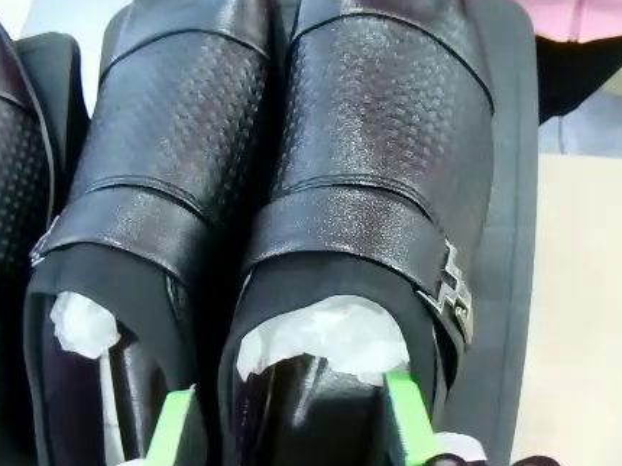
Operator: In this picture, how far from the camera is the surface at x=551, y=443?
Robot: Roughly 27.7 cm.
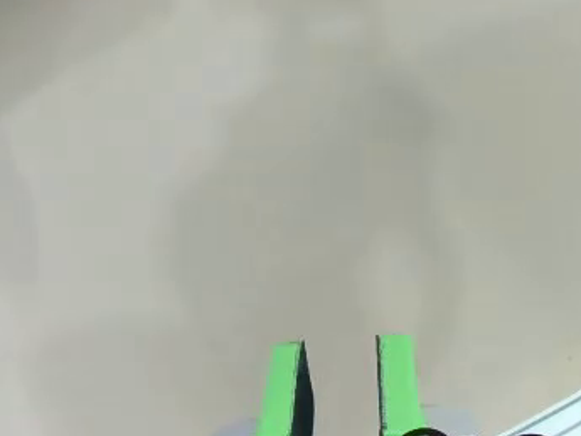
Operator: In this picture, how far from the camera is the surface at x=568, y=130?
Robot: Roughly 32.9 cm.
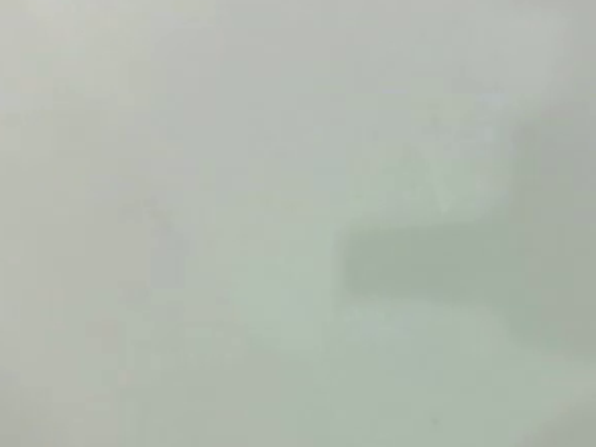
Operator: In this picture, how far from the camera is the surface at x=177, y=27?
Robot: Roughly 32.8 cm.
